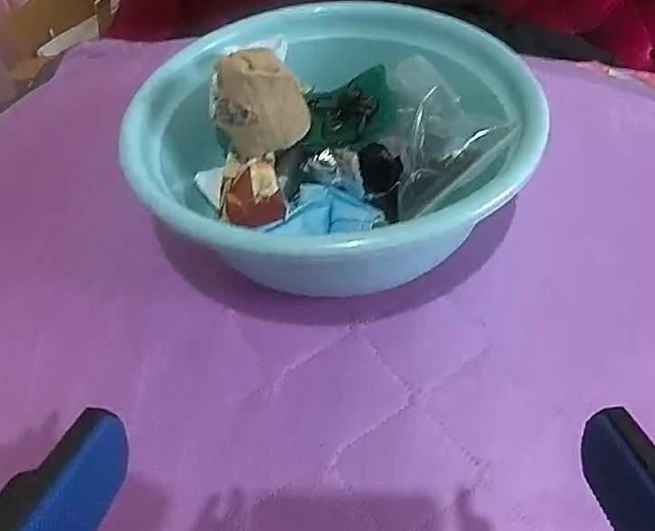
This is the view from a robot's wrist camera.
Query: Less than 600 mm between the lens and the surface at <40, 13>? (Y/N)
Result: N.
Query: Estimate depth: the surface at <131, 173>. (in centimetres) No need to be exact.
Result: 30
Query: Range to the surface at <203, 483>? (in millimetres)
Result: 282
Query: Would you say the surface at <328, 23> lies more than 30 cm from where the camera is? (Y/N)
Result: Y.
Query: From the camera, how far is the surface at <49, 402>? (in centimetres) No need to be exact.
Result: 31
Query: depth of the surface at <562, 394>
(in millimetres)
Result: 292
